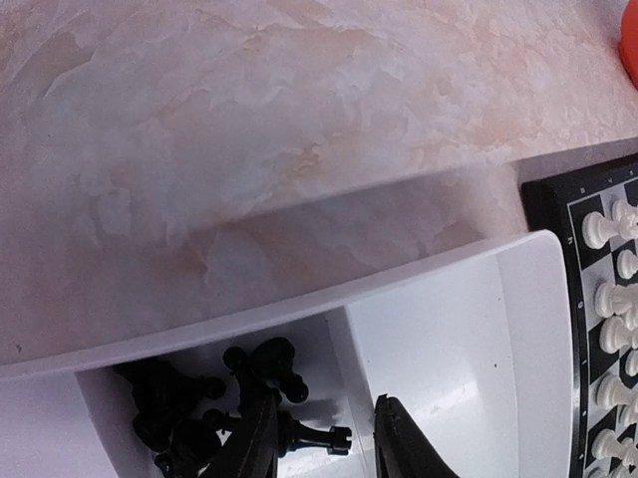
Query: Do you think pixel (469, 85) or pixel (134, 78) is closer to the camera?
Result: pixel (134, 78)
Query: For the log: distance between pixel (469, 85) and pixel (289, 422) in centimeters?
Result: 16.2
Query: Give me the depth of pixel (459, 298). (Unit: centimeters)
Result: 13.4
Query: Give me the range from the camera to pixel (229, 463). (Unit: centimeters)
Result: 6.2
